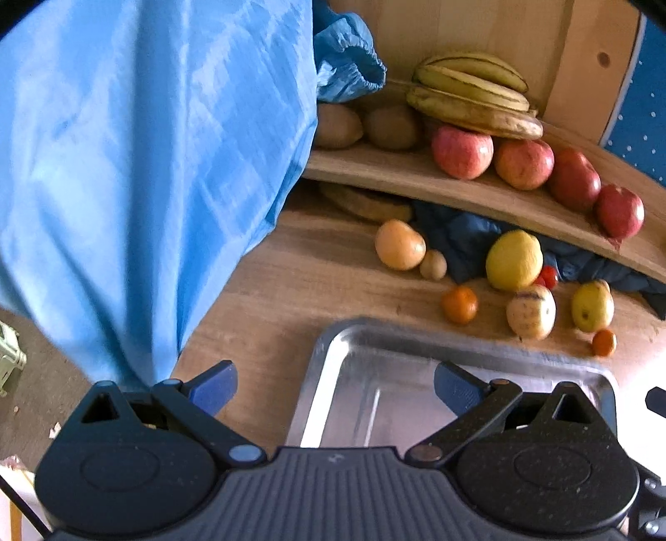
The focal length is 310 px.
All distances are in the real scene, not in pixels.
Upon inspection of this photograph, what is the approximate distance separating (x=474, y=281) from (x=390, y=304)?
0.10m

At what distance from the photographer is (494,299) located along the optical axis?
276 mm

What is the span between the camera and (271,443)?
19.6 centimetres

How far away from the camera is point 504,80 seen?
0.23 m

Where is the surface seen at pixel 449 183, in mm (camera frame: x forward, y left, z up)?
(275, -110, 101)

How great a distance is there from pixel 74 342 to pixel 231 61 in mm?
261

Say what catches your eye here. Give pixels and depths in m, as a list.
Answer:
- yellow round fruit (514, 259): 0.249 m
- blue garment (145, 167): 0.163 m
- pale striped fruit (531, 312): 0.223 m
- yellow-green apple (592, 306): 0.221 m
- empty metal tray (333, 362): 0.228 m
- dark blue cloth (462, 237): 0.282 m

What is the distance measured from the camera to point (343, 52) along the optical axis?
23.1 centimetres

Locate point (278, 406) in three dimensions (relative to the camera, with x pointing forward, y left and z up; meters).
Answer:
(0.213, 0.043, -0.088)

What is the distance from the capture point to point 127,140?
0.487ft

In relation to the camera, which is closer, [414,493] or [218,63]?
[414,493]

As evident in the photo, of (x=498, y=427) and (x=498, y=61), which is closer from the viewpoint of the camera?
(x=498, y=427)

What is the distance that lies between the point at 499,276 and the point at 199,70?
31.1cm

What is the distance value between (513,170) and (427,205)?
0.326ft

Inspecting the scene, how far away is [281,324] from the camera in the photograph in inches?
10.03

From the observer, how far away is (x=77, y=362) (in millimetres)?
189

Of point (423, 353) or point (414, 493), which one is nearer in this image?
point (414, 493)

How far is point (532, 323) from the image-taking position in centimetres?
22.4
